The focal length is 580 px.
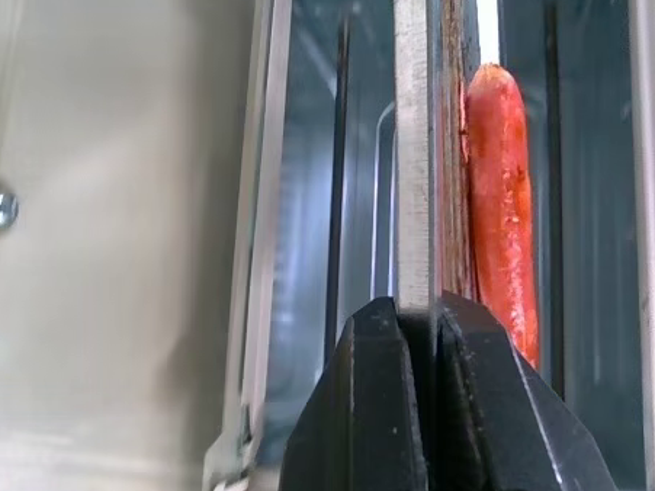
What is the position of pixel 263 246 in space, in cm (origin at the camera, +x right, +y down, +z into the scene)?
(-2.5, 0.0, 22.6)

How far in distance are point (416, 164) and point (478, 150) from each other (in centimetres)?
6.5

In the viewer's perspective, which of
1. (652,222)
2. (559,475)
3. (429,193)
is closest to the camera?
(559,475)

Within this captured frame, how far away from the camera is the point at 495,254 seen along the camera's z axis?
0.463 feet

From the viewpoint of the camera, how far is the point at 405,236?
0.264 ft

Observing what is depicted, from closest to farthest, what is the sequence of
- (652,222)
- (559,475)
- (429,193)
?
1. (559,475)
2. (429,193)
3. (652,222)

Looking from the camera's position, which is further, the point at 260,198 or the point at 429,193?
the point at 260,198

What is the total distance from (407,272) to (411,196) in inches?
0.42

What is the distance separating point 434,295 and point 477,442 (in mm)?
23

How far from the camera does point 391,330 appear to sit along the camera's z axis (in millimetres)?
76

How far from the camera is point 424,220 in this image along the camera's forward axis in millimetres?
79

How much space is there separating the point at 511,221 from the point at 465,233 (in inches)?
0.53

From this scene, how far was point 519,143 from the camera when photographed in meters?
0.14

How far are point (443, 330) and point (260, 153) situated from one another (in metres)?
0.16

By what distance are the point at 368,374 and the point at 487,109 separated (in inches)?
3.63

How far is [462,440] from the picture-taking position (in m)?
0.06

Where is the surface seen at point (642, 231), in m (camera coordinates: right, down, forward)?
(0.110, -0.005, 0.196)

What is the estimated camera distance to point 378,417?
2.43 inches

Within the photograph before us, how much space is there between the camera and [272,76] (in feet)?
0.77

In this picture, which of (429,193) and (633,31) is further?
(633,31)

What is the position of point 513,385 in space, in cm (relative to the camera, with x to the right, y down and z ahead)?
(2.2, 1.6, 6.5)

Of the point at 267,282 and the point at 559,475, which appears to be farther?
the point at 267,282

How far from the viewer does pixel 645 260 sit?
0.20m
